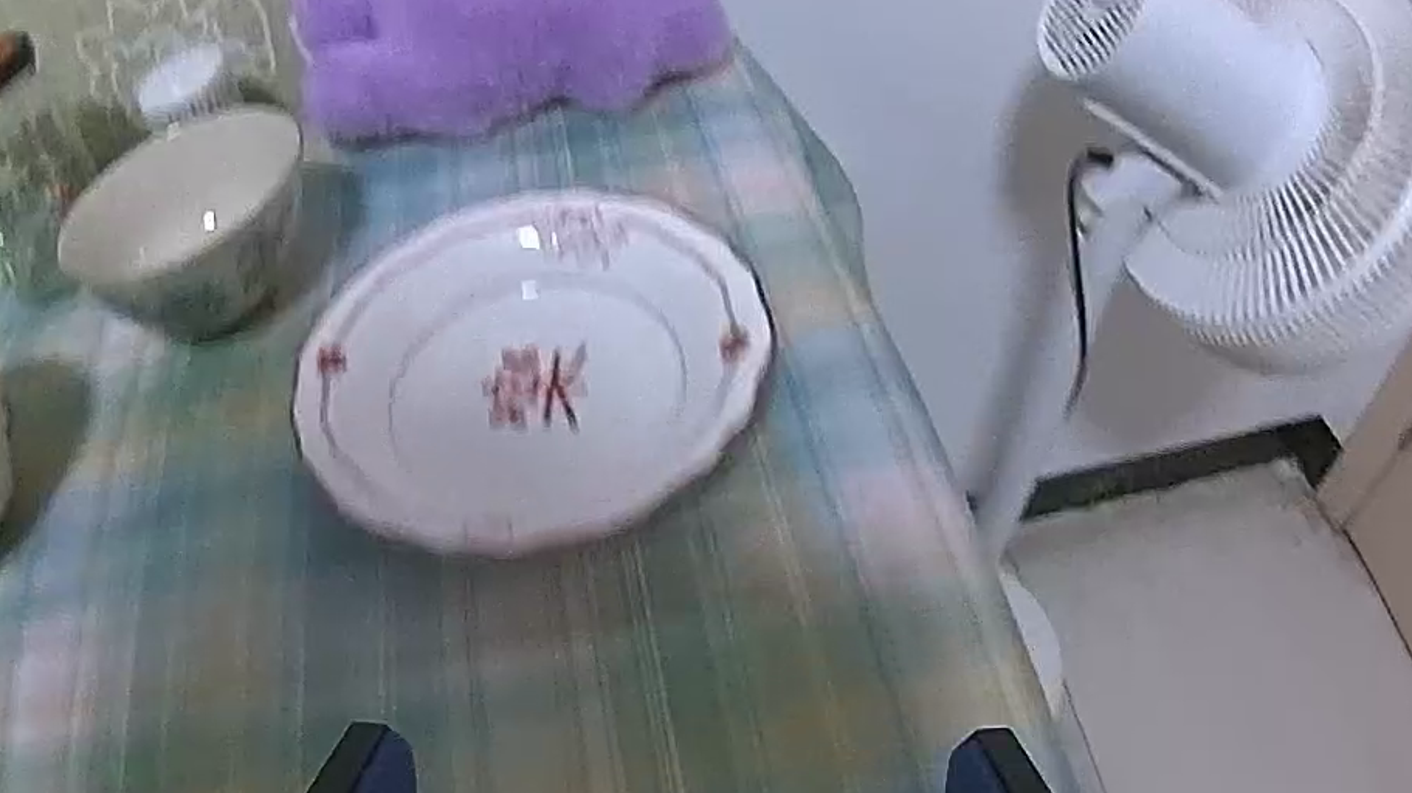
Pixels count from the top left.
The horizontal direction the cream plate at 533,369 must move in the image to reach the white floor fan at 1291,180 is right.
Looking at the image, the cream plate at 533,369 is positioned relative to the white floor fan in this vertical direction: down.
